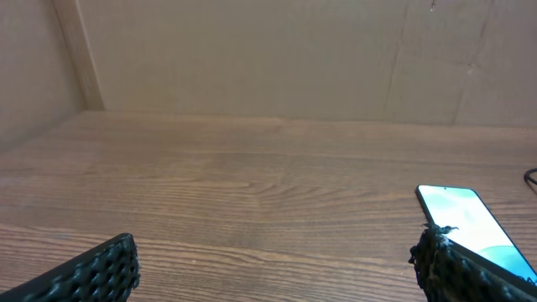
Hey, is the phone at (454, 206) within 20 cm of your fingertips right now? No.
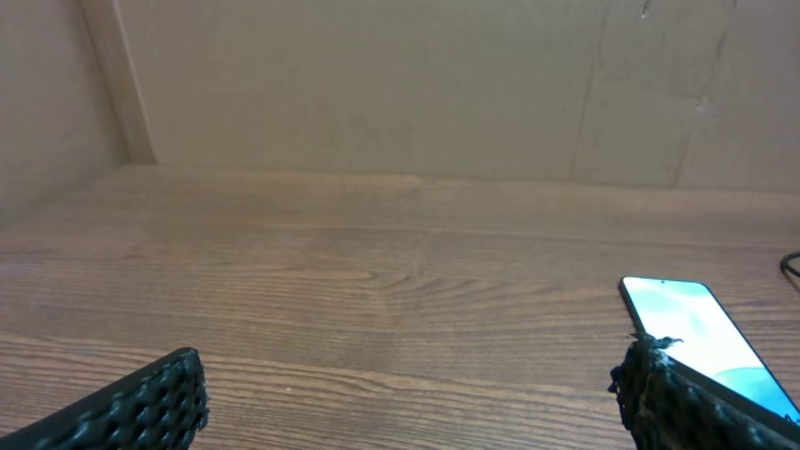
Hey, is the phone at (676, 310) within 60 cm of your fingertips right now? Yes.
